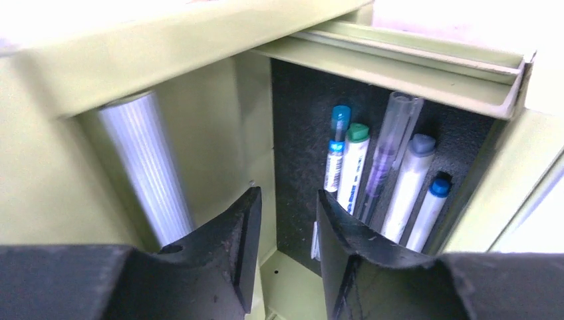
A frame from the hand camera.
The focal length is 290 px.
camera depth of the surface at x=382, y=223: 19 cm.
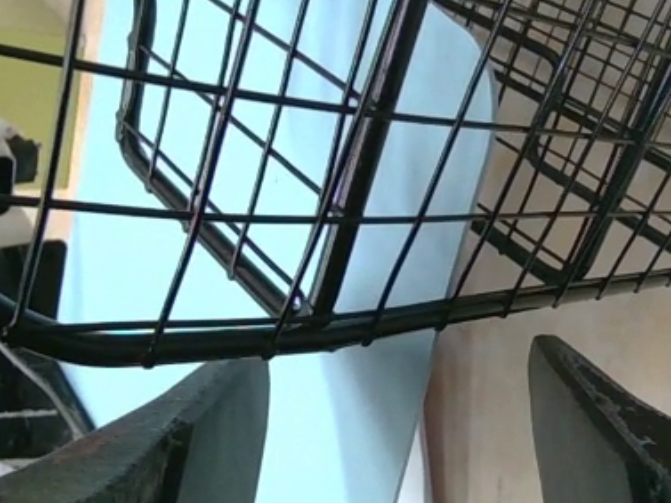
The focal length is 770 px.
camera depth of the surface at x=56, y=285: 39 cm.
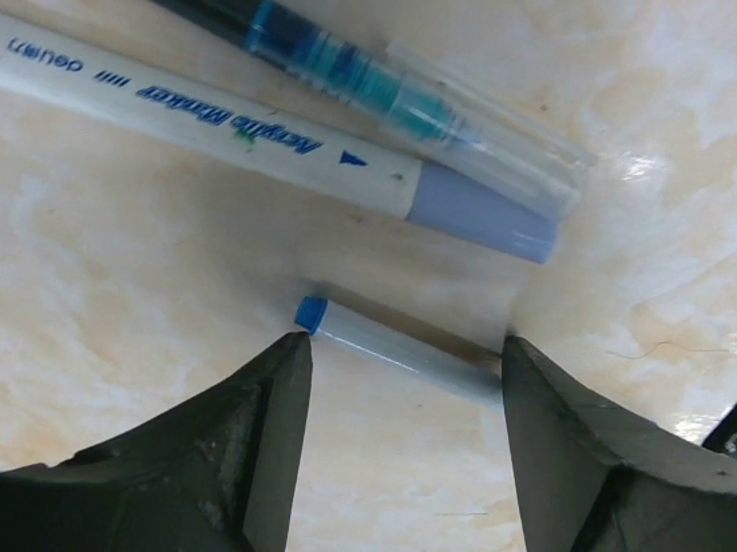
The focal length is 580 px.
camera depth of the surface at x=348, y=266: 14 cm.
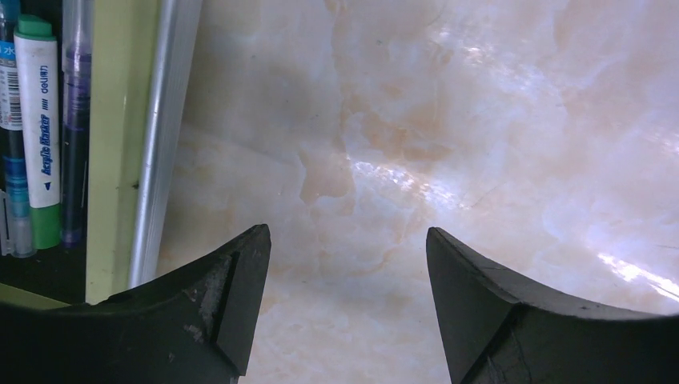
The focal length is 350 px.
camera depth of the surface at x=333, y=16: 15 cm.
